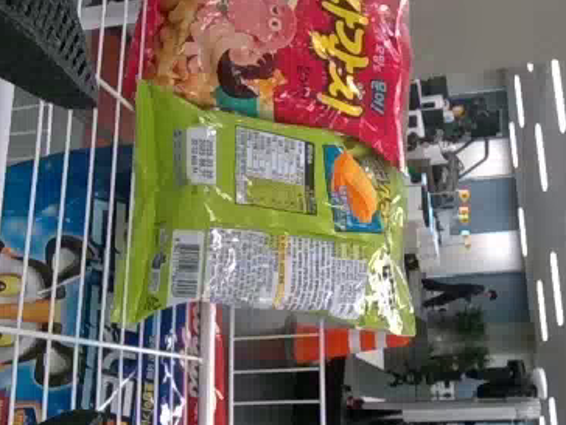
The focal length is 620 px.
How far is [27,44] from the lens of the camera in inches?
5.41

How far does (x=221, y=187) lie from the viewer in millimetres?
422

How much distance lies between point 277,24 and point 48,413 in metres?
0.33

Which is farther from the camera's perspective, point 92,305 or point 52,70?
point 92,305

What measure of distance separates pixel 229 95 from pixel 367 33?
0.14m

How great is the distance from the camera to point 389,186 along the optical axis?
1.661ft

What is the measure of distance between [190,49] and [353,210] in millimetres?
167

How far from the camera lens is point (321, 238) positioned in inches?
17.63

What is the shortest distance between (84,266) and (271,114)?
0.18 meters

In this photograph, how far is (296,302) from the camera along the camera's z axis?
17.10 inches

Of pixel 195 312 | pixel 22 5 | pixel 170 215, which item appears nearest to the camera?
pixel 22 5

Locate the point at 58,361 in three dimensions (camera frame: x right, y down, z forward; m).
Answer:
(-0.164, 0.111, 0.459)

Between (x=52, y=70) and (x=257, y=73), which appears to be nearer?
(x=52, y=70)

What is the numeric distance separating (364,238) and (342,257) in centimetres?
2.6

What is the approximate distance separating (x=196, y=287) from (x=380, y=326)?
15.3cm

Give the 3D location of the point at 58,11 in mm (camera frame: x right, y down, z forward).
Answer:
(-49, -44, 144)

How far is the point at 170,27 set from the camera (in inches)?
18.06

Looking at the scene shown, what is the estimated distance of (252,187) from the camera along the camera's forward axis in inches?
17.02

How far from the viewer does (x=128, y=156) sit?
0.50m

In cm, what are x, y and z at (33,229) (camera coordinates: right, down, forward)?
(-18.6, 1.4, 47.9)

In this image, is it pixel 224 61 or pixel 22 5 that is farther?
pixel 224 61

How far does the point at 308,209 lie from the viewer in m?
0.45

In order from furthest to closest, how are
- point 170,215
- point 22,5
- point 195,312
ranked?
point 195,312 → point 170,215 → point 22,5
